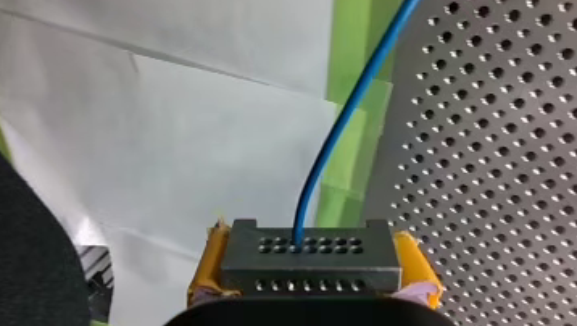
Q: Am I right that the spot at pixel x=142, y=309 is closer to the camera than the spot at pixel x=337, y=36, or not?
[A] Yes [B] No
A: B
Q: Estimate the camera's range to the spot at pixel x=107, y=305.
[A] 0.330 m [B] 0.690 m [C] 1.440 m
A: B
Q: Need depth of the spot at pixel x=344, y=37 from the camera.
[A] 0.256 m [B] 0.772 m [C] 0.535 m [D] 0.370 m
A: D
